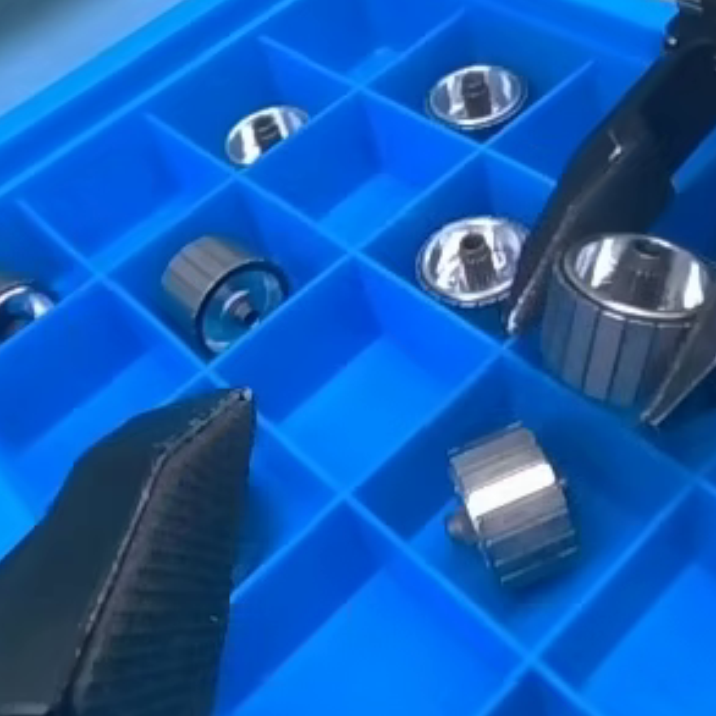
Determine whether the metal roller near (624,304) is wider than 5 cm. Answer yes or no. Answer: No.
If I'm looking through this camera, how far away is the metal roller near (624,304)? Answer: Roughly 19 cm.
